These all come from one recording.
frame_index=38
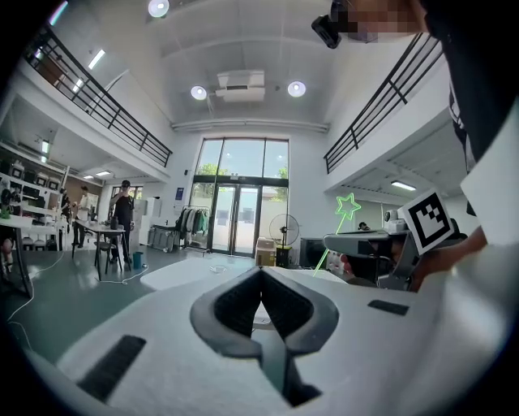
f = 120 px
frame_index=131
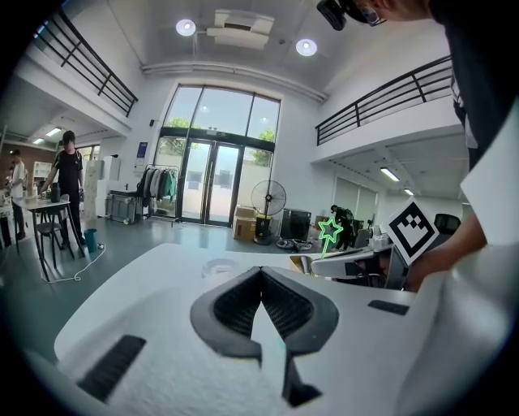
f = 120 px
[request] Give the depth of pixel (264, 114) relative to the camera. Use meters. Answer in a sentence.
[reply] The picture puts pixel (264, 114) at a depth of 3.58m.
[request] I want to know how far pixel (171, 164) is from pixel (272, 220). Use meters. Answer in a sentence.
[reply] The direct distance between pixel (171, 164) and pixel (272, 220) works out to 3.48m.
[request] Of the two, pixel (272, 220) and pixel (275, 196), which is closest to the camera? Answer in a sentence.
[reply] When pixel (272, 220) and pixel (275, 196) are compared by distance to the camera, the closer is pixel (275, 196).
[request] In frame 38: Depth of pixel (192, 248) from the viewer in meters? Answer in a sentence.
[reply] The distance from the camera to pixel (192, 248) is 4.15m.
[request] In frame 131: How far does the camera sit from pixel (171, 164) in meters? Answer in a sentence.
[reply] Seen from the camera, pixel (171, 164) lies at a depth of 3.13m.
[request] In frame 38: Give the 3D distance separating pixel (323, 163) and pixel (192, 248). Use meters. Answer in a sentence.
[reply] The vector from pixel (323, 163) to pixel (192, 248) has a length of 5.94m.
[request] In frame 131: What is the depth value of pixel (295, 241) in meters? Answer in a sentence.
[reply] Seen from the camera, pixel (295, 241) lies at a depth of 2.91m.
